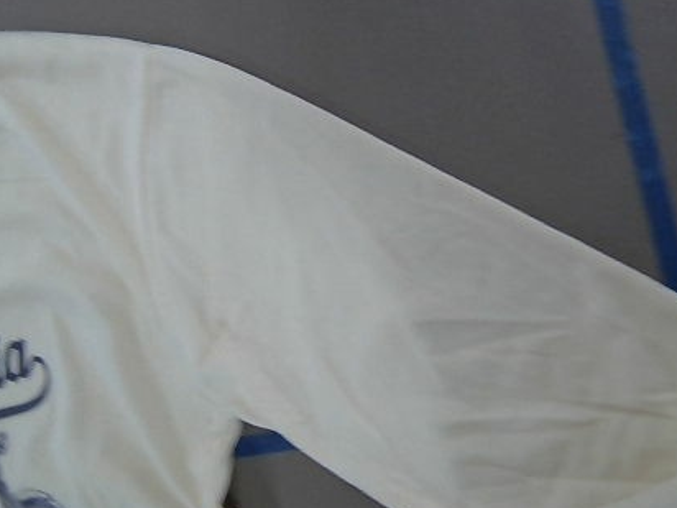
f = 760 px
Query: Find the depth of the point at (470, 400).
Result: 12.5 inches
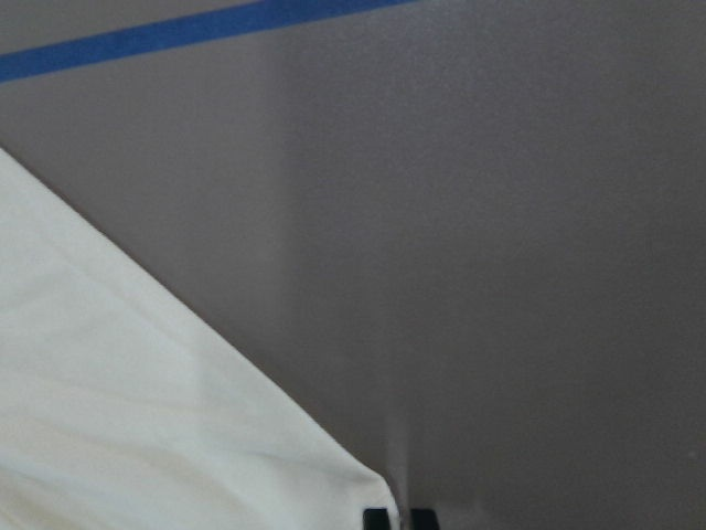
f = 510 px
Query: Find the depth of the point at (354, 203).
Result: 6.5 inches
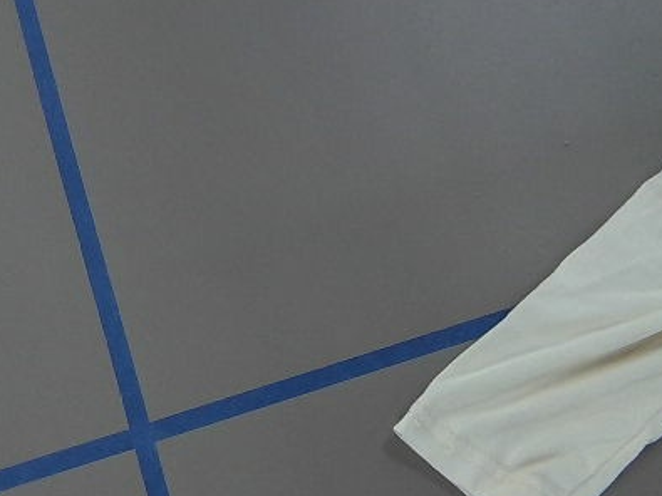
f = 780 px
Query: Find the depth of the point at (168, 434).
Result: 14.9 inches
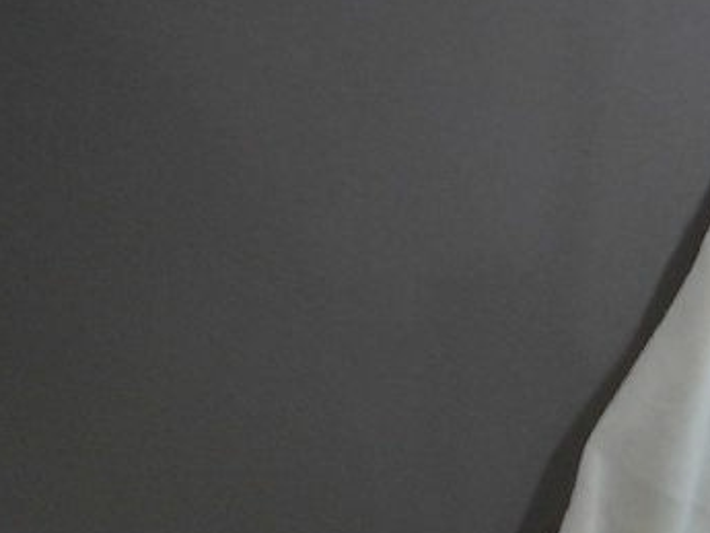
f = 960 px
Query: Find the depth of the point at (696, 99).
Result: 6.7 inches
